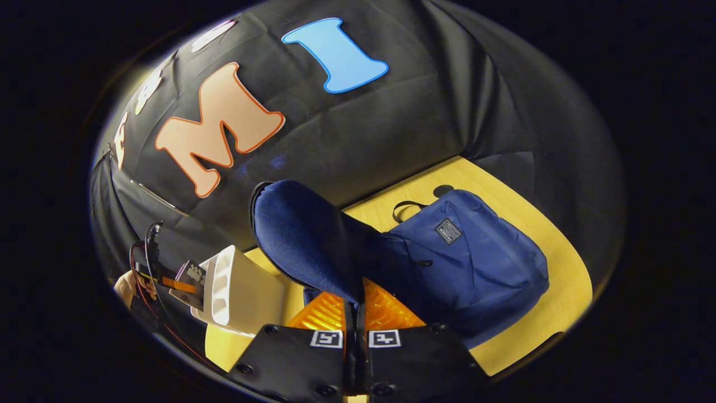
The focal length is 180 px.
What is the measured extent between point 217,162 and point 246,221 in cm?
25.7

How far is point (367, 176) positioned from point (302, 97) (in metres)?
0.290

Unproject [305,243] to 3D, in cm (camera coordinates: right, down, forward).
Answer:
(-3.4, 2.7, 11.1)

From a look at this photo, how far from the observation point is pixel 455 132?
0.429 m

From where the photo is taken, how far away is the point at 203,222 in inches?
20.12

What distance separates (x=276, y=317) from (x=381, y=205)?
1.451 feet

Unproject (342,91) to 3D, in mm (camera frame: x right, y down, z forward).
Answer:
(-34, -288, 323)

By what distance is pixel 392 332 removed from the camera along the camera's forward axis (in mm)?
63

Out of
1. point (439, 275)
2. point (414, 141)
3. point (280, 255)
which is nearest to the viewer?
point (280, 255)

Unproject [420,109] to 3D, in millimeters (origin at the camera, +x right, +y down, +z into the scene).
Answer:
(157, -273, 372)

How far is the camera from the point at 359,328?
0.245 feet

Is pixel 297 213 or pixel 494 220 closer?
pixel 297 213

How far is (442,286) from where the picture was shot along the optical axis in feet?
0.670

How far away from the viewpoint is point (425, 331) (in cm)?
6.0

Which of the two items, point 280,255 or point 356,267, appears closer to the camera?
point 280,255

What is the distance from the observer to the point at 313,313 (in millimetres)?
86

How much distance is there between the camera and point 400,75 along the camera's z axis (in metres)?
0.308

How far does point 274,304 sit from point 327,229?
0.374 metres

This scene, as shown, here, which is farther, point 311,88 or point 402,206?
point 402,206

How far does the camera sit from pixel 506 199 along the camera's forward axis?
291 mm

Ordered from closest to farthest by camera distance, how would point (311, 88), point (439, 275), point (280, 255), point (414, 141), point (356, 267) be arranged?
point (280, 255) → point (356, 267) → point (439, 275) → point (311, 88) → point (414, 141)

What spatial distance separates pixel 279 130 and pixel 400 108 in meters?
0.289

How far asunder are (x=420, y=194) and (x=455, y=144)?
0.703 ft
